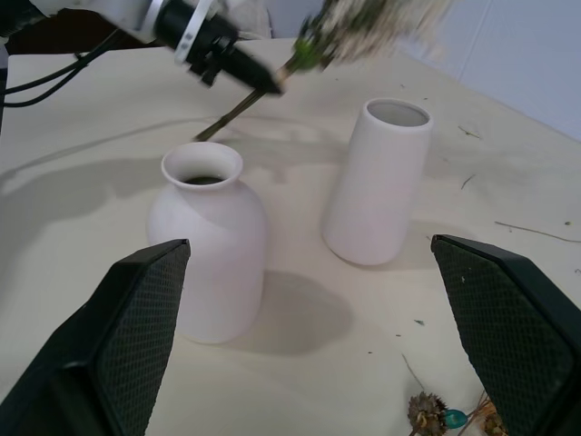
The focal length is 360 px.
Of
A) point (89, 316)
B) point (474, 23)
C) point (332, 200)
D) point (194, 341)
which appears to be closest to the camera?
point (89, 316)

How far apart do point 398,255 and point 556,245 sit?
18.0cm

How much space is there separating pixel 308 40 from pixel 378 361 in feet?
0.891

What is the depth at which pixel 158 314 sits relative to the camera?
7.8 centimetres

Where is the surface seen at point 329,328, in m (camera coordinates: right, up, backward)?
(0.034, -0.087, -0.282)

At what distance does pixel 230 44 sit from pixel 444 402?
0.327 m

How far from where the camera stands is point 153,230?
0.698 ft

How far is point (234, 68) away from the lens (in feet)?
1.054

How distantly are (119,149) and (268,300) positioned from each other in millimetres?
279

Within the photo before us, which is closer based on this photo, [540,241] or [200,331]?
[200,331]

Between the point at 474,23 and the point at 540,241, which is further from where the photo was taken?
the point at 474,23

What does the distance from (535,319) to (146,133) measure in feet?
1.563

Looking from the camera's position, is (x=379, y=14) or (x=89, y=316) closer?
(x=89, y=316)

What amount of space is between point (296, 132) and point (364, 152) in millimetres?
227

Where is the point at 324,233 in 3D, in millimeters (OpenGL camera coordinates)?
(37, -16, -349)

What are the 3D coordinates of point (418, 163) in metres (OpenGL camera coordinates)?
(0.100, 0.040, -0.271)

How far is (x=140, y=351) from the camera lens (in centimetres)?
6.9

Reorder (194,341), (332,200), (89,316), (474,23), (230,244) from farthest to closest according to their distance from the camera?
(474,23) → (332,200) → (194,341) → (230,244) → (89,316)

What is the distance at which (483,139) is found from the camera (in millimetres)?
545

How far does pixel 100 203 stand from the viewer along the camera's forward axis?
0.364 meters

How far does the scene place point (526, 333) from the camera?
6.5 centimetres

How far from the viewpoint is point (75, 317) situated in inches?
2.44

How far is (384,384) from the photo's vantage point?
25.2 cm
